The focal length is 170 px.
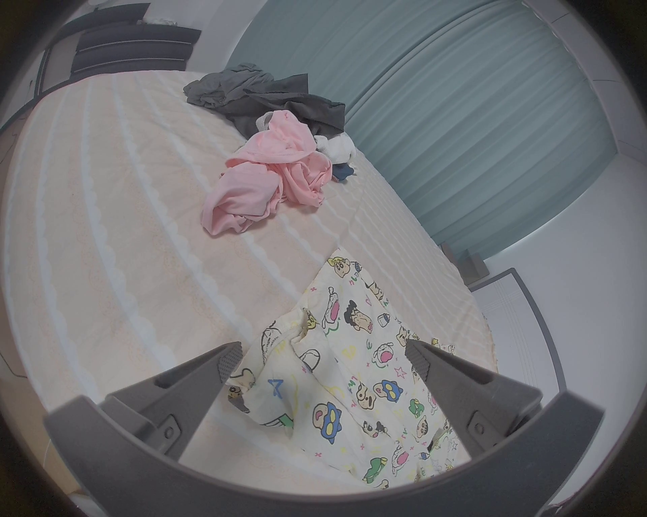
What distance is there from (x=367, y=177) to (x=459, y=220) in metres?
1.065

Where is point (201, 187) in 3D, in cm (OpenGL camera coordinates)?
(-17.4, 10.1, -20.8)

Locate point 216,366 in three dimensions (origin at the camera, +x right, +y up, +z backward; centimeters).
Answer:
(-5.1, -5.2, -6.8)

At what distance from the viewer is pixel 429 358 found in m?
0.065

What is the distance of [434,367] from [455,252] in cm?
182.9

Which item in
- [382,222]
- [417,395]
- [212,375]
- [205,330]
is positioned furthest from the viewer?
[382,222]

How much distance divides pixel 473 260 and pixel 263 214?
1.761 metres

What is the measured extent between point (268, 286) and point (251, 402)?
0.427ft

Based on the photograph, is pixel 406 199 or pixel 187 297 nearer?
pixel 187 297

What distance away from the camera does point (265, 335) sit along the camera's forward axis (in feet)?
0.514

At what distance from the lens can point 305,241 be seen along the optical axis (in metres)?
0.289

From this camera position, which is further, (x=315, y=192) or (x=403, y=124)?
(x=403, y=124)

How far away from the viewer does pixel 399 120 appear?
1019 mm

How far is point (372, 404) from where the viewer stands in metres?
0.190

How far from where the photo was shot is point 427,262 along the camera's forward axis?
0.751 meters

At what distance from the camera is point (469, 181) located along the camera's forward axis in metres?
1.030

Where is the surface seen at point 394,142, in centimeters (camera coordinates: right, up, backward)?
(54.4, 88.6, -112.5)

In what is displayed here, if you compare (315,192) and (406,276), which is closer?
(315,192)

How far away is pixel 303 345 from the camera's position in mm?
165

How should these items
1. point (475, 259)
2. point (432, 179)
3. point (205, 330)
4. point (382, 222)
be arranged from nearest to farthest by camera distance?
point (205, 330), point (382, 222), point (432, 179), point (475, 259)

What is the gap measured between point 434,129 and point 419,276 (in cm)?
117.2

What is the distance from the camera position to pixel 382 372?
0.248 meters

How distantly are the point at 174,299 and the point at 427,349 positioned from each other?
0.204m
